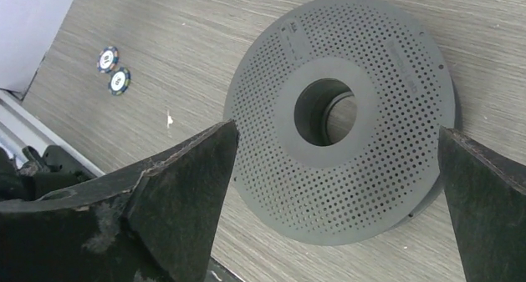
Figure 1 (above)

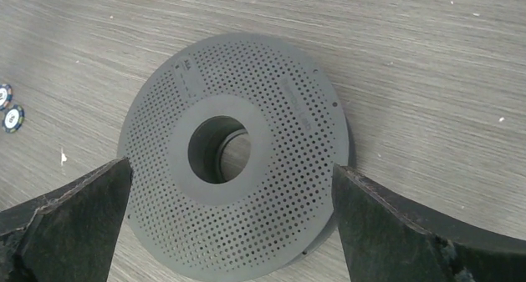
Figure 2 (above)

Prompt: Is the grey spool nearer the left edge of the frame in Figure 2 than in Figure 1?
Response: yes

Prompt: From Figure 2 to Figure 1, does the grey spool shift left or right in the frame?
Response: right

